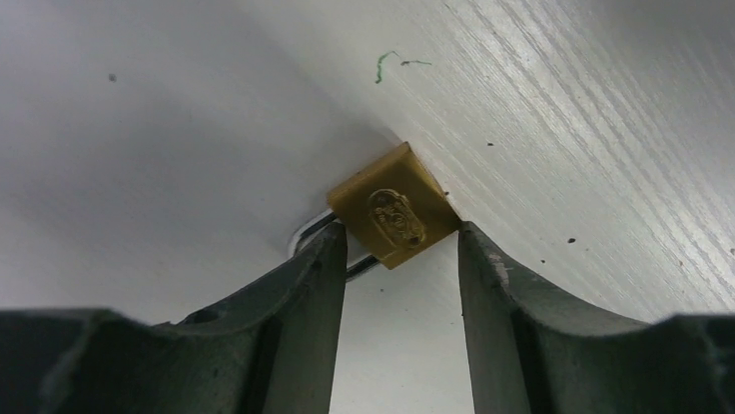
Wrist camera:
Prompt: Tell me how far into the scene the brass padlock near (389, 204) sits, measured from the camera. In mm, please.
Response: The brass padlock near (389, 204) appears at a camera distance of 143 millimeters.

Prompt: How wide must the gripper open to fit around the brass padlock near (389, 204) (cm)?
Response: From the image, the width of the brass padlock near (389, 204) is estimated at 3.3 centimeters.

